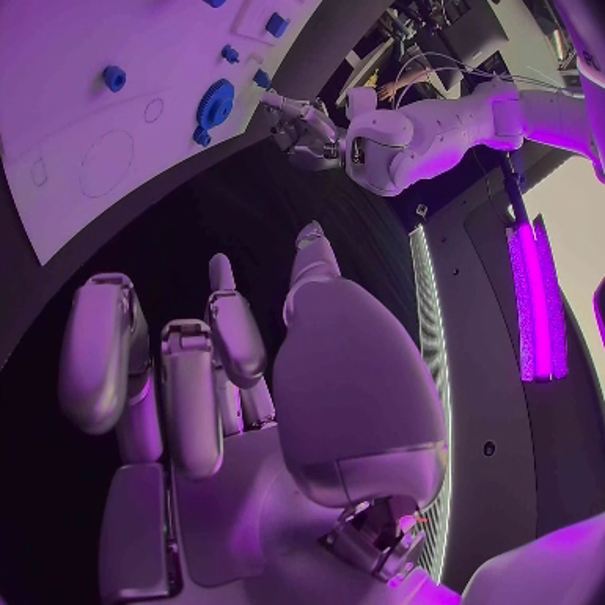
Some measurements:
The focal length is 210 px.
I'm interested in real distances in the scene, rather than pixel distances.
Straight-line distance, the spot at (410, 230) to the spot at (175, 135): 2.82 meters.
Measured in 3D, the distance from the spot at (280, 66) to the spot at (178, 110) is 0.24 meters.
The actual distance between the spot at (370, 208) and the spot at (420, 294) is close to 0.82 meters.
From where the picture was taken, the spot at (410, 230) is about 2.49 meters away.
Of the spot at (420, 294) and the spot at (280, 66), the more distant from the viewpoint is the spot at (420, 294).
